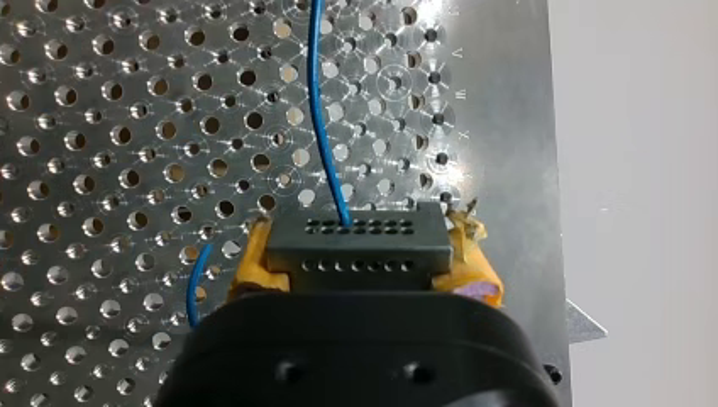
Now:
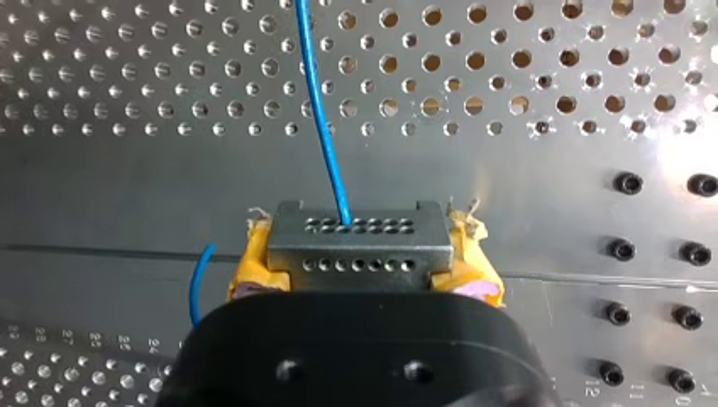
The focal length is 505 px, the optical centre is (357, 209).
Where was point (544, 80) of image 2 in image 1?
out of view
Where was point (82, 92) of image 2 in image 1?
out of view
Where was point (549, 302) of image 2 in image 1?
out of view
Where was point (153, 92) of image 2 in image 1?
out of view
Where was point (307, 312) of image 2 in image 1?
on the gripper
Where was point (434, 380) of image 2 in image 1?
on the gripper
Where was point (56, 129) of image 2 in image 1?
out of view
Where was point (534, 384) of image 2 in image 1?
on the gripper
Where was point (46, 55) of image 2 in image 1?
out of view
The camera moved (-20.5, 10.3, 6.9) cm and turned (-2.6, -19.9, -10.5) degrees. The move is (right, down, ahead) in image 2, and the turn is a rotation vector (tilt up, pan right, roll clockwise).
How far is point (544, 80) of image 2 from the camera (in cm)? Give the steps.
Match in image 1: out of view, so can't triangulate
Estimated depth ≈ 23.1 cm
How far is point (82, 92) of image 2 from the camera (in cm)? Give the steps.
Match in image 1: out of view, so can't triangulate
Estimated depth ≈ 28.3 cm
